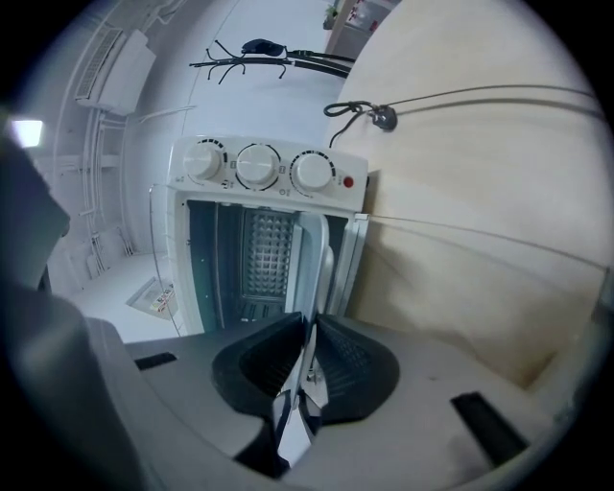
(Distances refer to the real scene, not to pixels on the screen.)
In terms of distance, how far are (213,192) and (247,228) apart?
0.857 feet

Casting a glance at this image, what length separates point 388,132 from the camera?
0.157 metres

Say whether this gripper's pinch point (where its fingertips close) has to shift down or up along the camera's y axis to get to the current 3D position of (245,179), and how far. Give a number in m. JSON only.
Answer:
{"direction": "up", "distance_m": 0.116}

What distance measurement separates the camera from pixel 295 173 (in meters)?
0.154

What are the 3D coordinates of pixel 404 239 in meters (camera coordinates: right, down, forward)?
(0.097, -0.002, 0.129)

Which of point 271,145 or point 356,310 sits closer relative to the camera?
point 271,145

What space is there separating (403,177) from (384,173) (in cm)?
3.9

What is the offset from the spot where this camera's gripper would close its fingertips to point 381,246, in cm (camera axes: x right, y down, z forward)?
(9.5, -4.6, 5.6)

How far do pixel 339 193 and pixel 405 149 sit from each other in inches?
3.73

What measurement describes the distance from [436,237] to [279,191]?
15.9 cm

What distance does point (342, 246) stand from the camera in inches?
7.97

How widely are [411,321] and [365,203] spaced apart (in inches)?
6.56

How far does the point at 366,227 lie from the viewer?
0.155 meters

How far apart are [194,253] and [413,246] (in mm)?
274

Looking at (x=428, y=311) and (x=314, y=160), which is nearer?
(x=428, y=311)

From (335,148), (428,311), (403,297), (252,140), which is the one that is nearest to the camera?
(428,311)

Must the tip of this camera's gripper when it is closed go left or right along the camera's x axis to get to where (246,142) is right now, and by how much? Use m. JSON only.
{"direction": "left", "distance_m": 0.063}

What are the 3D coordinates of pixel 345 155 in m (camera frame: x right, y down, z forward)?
(0.046, -0.104, 0.158)

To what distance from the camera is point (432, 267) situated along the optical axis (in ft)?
0.311

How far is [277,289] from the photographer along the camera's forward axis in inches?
18.00

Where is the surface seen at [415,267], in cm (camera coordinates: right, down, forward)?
(9.7, 2.4, 11.1)

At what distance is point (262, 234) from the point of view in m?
0.410

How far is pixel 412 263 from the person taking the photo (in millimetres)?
116

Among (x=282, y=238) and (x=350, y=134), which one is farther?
(x=282, y=238)

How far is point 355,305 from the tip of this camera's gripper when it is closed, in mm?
126

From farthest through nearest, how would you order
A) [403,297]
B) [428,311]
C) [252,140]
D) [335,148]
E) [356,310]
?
1. [335,148]
2. [356,310]
3. [252,140]
4. [403,297]
5. [428,311]

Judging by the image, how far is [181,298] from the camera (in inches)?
6.49
